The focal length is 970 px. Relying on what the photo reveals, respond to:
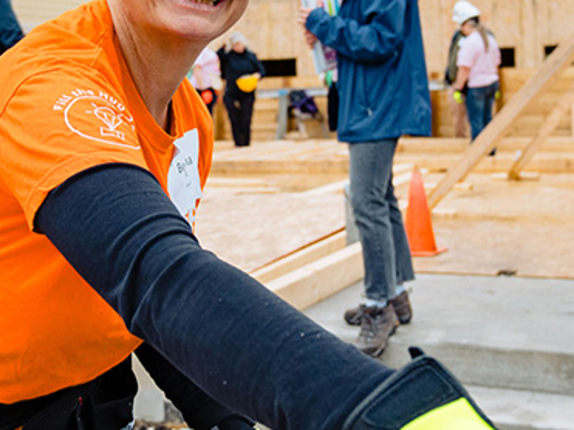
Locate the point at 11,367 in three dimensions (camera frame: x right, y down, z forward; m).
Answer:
(-0.40, 0.22, 1.41)

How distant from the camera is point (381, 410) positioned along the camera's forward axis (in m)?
0.81

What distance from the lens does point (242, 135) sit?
46.5 ft

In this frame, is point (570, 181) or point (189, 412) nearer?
point (189, 412)

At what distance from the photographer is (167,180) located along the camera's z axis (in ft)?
4.90

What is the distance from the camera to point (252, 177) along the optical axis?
10.5m

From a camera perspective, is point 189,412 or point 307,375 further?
point 189,412

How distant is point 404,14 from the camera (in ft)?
13.4

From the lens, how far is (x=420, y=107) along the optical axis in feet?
13.7

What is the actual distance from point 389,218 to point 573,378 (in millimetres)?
968

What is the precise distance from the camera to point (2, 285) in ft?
4.30

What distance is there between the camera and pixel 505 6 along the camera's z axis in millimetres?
16901

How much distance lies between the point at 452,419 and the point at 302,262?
4587 millimetres

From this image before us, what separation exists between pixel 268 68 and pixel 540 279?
13.8 metres

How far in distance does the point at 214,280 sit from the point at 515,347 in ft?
11.0

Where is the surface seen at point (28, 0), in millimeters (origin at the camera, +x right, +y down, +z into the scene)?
(-6103, -5054, 22384)

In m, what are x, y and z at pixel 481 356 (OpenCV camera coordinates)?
(0.81, 0.59, 4.15)

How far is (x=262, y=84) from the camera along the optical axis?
16.9 meters

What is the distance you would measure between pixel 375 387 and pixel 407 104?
133 inches

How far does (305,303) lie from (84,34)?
3715 mm

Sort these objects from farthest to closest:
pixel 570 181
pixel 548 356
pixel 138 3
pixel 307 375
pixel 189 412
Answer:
1. pixel 570 181
2. pixel 548 356
3. pixel 189 412
4. pixel 138 3
5. pixel 307 375

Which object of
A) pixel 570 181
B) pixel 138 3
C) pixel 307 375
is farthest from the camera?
pixel 570 181

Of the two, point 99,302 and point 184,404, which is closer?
point 99,302
